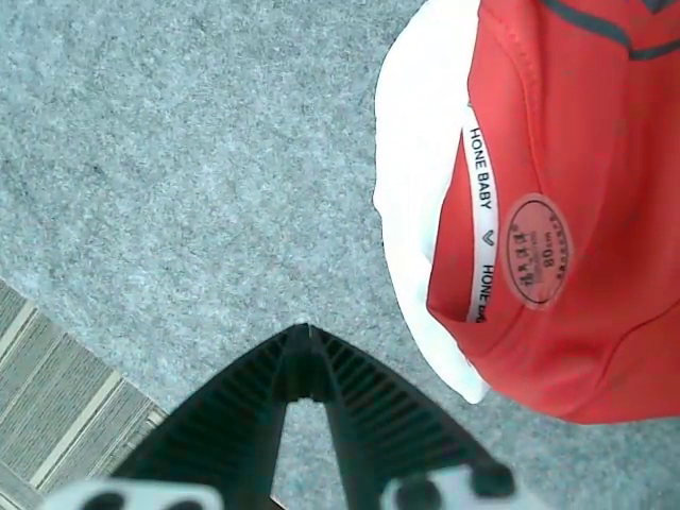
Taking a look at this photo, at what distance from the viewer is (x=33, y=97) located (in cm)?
22.2

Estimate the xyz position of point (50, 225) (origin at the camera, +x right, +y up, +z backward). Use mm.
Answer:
(-139, 15, -232)

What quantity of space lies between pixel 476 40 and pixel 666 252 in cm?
10.1

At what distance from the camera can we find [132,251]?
230 millimetres

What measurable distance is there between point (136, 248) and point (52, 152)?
5.9 cm

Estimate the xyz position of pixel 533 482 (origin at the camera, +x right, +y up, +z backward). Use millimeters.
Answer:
(91, -106, -225)

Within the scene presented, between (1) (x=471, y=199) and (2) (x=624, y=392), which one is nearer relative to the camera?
(1) (x=471, y=199)

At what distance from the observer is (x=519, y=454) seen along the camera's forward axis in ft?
0.735

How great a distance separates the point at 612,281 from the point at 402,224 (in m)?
0.079

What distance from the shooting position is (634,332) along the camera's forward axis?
18.4 cm

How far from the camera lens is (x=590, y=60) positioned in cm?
15.2

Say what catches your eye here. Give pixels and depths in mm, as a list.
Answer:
- red shirt (574, 159): 154 mm

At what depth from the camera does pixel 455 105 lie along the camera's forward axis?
16.1 cm

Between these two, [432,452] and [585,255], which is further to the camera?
[585,255]

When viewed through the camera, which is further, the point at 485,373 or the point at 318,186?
the point at 318,186

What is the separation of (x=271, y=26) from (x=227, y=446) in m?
0.176

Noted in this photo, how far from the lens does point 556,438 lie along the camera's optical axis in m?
0.220

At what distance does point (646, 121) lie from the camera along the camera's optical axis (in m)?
0.161
